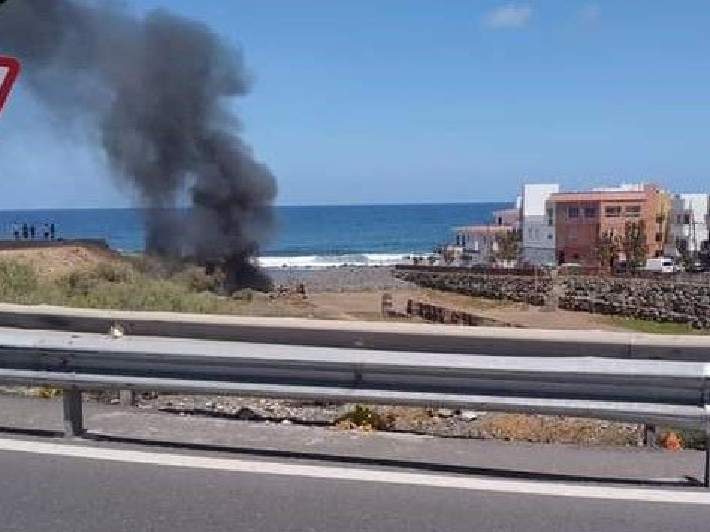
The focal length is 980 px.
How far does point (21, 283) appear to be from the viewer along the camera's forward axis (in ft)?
56.5

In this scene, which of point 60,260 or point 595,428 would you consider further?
point 60,260

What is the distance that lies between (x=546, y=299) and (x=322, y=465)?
2616 inches

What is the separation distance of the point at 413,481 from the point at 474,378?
66 centimetres

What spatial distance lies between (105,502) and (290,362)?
1294mm

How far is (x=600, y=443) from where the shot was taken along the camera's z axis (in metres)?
6.04

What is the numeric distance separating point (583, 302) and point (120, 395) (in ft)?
207

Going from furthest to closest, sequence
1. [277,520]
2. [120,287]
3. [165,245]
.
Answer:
[165,245] > [120,287] > [277,520]

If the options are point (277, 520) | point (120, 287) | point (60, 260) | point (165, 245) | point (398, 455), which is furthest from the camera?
point (165, 245)

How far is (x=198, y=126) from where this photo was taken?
68.6 m

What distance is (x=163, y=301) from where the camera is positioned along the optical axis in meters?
15.2

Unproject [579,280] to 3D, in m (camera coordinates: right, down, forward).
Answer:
(17.12, 1.08, 74.33)

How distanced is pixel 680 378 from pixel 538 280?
235ft

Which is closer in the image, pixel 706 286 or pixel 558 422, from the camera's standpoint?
pixel 558 422

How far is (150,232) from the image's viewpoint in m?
63.0

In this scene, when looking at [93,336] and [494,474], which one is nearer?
[494,474]

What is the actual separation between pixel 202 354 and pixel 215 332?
0.86 metres

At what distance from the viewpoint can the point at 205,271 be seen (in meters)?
55.5

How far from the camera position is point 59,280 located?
21706mm

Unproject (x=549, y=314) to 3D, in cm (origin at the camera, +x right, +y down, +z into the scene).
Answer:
(1214, 303, 6084)

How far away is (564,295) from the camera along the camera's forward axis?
70316 millimetres

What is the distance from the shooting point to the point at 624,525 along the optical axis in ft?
14.2

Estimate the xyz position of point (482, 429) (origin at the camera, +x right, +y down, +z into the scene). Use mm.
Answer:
(857, 1105, 6573)
